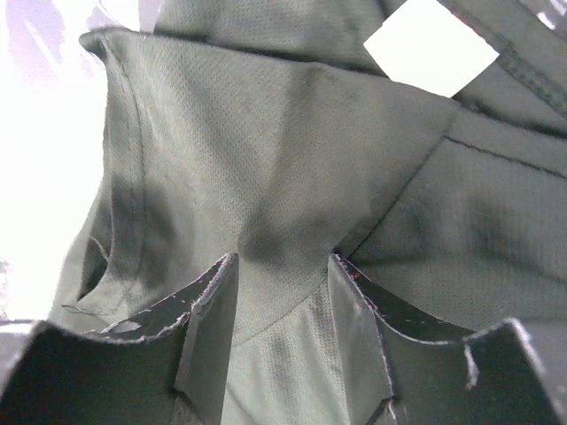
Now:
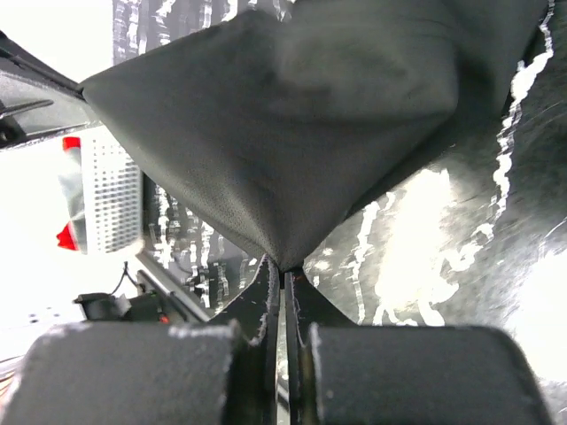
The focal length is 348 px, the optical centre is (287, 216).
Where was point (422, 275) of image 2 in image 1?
out of view
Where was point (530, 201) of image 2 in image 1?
out of view
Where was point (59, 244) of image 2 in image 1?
out of view
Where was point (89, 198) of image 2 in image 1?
out of view
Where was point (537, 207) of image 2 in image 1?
out of view
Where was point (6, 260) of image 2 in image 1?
out of view
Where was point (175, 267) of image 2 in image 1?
out of view
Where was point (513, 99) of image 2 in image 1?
out of view
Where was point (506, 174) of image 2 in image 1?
out of view
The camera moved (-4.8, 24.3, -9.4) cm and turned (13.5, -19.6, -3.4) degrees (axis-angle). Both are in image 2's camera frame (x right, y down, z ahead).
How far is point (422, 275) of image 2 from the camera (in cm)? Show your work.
In image 1: out of view, so can't triangulate
Depth ~ 27.8 cm
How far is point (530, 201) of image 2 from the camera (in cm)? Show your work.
In image 1: out of view, so can't triangulate
Depth ~ 21.8 cm
